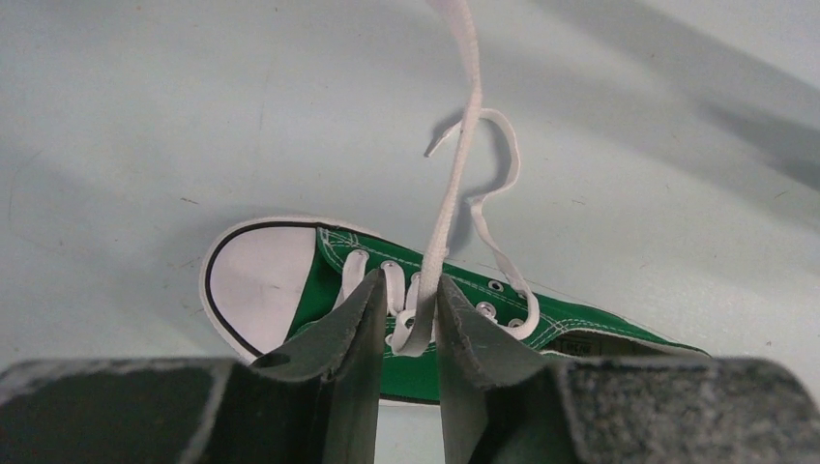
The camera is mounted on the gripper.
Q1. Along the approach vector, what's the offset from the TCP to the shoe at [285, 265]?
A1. ~0.041 m.

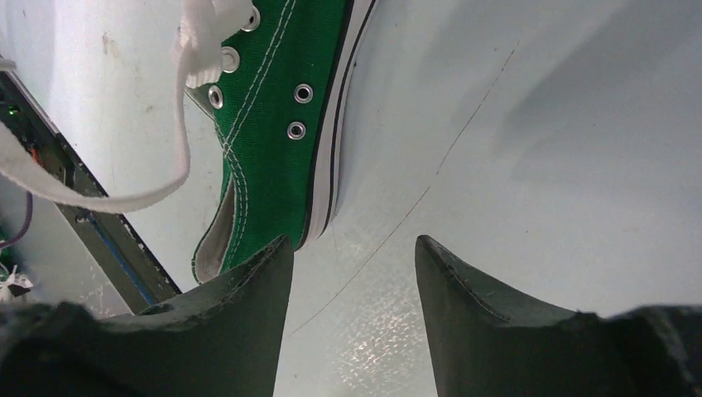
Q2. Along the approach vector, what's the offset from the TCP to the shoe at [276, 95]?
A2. ~0.048 m.

